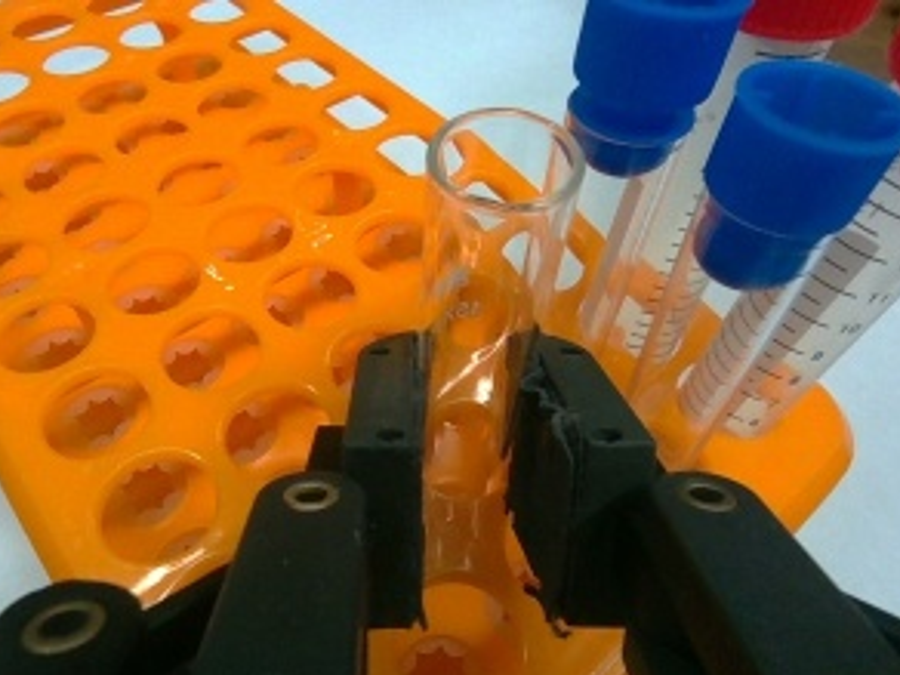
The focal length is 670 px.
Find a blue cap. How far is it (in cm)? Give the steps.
Pixel: (818, 130)
Edge pixels: (724, 123), (849, 218)
Size in the image = √((849 - 724)² + (218 - 123)²) = 157 px
Actual size ≈ 1.5 cm
Distance from the camera = focal length × actual size / size in the image = 670 × 1.5 / 157 = 6.4 cm
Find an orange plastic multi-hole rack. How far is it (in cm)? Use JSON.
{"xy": [127, 164], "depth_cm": 15.6}
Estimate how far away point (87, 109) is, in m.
0.173
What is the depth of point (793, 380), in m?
0.103
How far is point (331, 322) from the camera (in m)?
0.131
